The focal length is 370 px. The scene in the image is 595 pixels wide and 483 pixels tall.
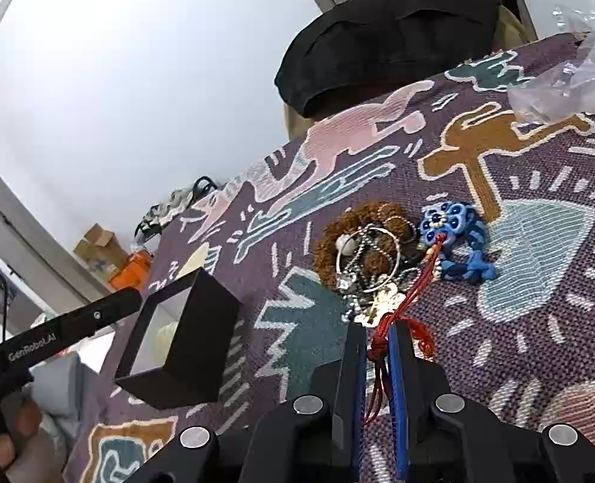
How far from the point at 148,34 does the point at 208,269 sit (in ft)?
5.460

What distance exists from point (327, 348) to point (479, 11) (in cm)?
58.6

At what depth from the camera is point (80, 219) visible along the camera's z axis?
7.941 ft

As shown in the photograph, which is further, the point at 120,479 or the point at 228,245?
the point at 228,245

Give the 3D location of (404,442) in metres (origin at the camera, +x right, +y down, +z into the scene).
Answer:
(0.021, 0.043, 0.067)

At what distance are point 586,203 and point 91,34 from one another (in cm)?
222.6

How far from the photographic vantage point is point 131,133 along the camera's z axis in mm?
1931

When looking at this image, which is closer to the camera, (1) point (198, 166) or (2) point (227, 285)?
(2) point (227, 285)

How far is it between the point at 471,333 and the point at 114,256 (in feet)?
8.876

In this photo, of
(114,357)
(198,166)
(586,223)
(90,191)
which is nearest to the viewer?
(586,223)

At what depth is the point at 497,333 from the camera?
0.181 m

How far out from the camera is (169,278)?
0.559m

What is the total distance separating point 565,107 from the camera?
8.12 inches

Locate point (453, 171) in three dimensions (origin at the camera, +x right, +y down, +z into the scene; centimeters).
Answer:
(14.0, -6.5, 30.8)

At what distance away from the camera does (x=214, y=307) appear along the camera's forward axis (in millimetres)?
342

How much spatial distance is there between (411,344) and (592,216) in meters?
0.182

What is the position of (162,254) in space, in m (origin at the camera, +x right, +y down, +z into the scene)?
(-0.248, 0.024, 0.642)

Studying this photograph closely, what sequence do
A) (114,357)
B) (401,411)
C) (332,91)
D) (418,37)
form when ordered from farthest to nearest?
(332,91) > (418,37) > (114,357) > (401,411)

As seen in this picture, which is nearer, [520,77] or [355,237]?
[355,237]

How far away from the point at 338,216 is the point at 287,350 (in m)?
0.153

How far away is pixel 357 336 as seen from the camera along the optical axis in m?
0.110

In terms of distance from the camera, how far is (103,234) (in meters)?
2.465

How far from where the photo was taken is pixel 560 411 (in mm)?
127
